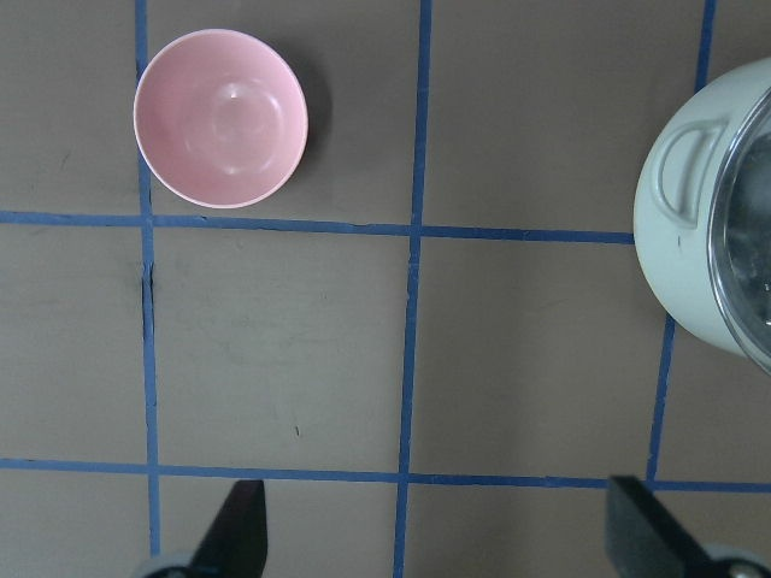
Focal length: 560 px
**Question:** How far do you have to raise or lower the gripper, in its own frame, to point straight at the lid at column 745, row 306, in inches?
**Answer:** up 0.9 in

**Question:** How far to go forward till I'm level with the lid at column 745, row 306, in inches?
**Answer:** about 9.1 in

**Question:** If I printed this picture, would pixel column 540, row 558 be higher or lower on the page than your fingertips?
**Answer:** lower

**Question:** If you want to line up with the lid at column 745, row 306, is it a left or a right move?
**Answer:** right

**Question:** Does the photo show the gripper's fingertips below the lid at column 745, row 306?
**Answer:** yes

